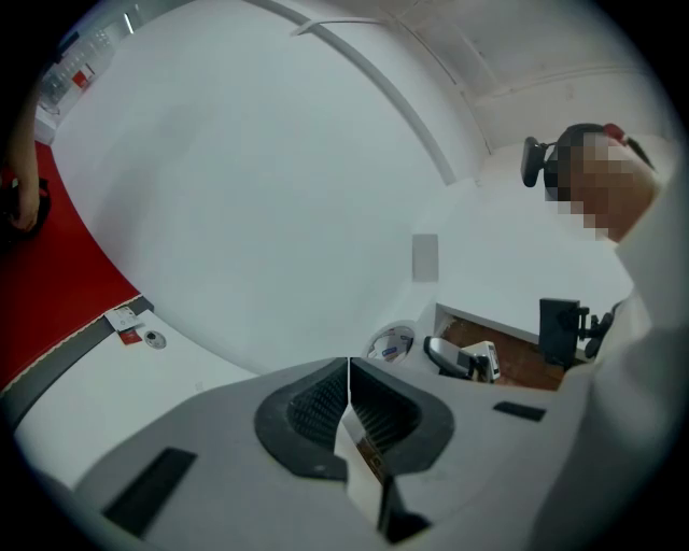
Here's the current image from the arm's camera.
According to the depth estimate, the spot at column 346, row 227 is 0.615 m from the camera.
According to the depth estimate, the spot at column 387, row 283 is 0.736 m from the camera.
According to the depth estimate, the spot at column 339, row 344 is 0.665 m from the camera.
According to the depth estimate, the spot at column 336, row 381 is 0.088 m from the camera.
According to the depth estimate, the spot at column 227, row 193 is 0.421 m from the camera.
